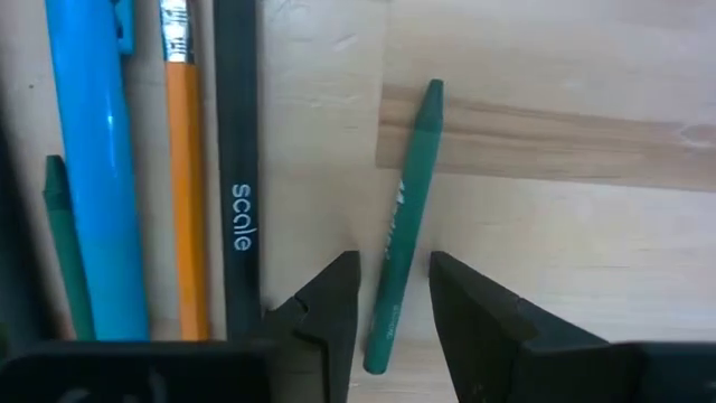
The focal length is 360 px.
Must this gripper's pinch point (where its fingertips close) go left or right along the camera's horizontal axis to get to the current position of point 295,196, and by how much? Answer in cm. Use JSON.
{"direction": "left", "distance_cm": 2.8}

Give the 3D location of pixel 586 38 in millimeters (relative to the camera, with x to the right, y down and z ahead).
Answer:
(60, -44, 95)

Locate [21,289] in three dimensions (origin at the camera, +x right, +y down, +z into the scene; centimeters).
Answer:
(-9.0, 2.3, 9.6)

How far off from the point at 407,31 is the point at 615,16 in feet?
0.183

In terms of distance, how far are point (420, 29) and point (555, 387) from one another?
0.268ft

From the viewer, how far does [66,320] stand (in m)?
0.102

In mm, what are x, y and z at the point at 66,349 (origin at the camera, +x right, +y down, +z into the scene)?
(-29, 14, 35)

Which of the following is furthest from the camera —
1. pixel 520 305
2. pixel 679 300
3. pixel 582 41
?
pixel 679 300

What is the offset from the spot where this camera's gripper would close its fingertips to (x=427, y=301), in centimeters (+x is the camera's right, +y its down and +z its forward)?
(1.0, 1.1, 0.1)

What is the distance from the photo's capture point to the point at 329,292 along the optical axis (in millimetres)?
78

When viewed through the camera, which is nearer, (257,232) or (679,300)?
(257,232)

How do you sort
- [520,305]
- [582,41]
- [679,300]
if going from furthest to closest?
[679,300]
[582,41]
[520,305]

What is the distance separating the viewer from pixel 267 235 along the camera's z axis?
100mm

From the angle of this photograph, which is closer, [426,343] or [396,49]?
[396,49]

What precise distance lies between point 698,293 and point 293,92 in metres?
0.143

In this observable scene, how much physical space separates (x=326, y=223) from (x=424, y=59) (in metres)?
0.050

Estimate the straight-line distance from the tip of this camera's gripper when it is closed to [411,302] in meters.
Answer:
0.012

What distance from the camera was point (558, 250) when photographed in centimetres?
11.0

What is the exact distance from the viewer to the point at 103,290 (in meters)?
0.092

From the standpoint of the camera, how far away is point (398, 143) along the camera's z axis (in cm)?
9.8

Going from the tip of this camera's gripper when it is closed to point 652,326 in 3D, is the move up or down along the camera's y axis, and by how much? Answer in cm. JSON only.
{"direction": "down", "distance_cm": 2.2}

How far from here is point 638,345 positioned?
0.037 m

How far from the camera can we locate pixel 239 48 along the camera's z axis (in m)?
0.084

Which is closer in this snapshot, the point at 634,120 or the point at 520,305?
the point at 520,305

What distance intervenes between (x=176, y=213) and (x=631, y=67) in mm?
127

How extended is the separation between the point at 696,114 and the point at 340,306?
0.114 m

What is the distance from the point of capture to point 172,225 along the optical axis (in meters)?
0.097
